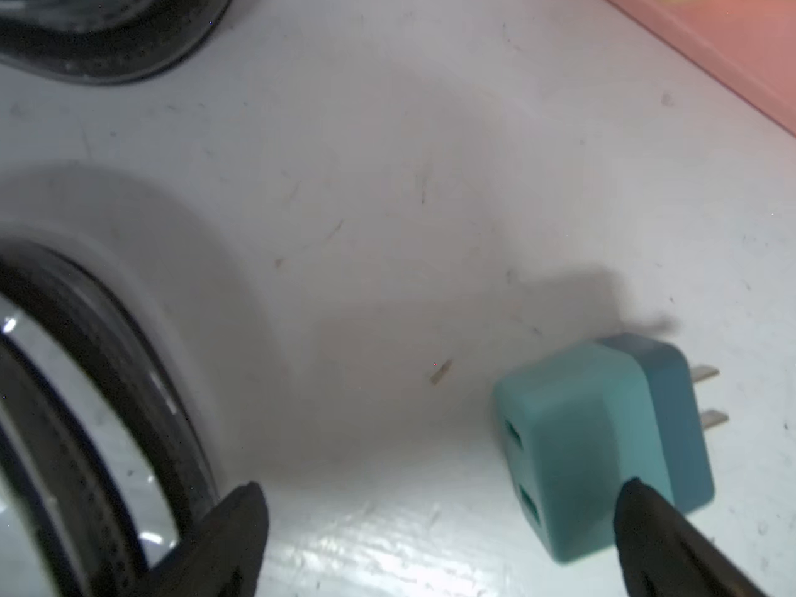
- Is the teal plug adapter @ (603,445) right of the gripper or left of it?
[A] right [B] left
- [A] right
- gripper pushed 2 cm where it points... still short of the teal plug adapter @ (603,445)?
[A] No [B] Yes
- [A] No
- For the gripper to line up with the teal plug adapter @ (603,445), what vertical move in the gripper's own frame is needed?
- Up by 0.7 cm
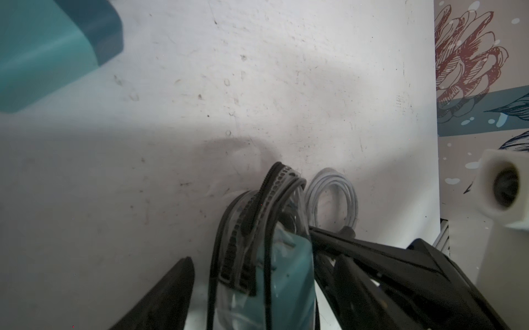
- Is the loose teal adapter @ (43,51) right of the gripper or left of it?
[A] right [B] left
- [B] left
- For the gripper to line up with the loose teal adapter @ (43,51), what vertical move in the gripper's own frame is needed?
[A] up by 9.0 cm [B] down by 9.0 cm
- [A] up by 9.0 cm
